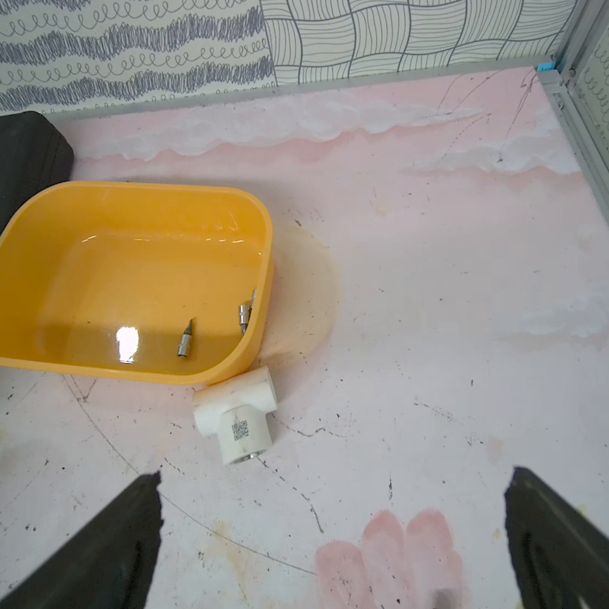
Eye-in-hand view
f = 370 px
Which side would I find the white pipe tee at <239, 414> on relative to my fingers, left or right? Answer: left
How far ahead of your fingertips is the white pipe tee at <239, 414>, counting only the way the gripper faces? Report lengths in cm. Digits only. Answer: 14.0
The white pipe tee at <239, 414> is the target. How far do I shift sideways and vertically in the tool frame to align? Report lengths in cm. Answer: left by 6.9 and down by 11.7
